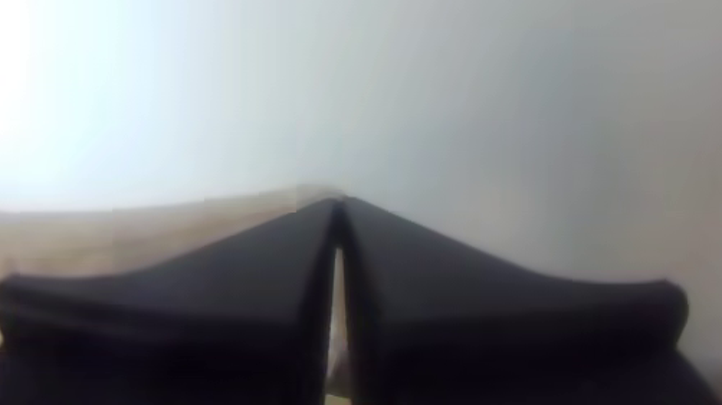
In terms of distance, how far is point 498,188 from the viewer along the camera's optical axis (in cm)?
43.0

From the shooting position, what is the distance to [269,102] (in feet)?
1.470

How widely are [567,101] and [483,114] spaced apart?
69 millimetres

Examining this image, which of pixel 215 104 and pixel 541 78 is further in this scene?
pixel 215 104

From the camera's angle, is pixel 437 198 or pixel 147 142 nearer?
pixel 437 198

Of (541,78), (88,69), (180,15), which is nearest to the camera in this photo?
(541,78)

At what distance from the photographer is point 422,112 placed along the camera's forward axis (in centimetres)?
40.5

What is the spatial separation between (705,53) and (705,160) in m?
0.099

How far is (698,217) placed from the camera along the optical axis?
0.386 meters

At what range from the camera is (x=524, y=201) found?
43.0cm

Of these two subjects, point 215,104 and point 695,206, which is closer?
point 695,206

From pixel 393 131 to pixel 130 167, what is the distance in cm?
36.2

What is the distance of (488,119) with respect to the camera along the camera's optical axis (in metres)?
0.390

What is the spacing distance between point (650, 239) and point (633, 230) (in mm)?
23

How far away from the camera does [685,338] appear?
48.7 centimetres

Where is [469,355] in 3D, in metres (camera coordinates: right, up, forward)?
(0.009, -0.014, 0.042)

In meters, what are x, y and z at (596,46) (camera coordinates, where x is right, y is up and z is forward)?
(0.176, 0.107, 0.324)

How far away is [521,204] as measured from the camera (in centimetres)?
43.3

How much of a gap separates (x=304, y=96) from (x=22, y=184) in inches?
25.82

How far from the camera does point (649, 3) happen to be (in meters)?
0.290

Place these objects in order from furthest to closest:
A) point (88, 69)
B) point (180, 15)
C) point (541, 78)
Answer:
point (88, 69)
point (180, 15)
point (541, 78)

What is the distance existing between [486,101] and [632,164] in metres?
0.140

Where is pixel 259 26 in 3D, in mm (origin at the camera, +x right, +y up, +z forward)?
(-88, 150, 400)
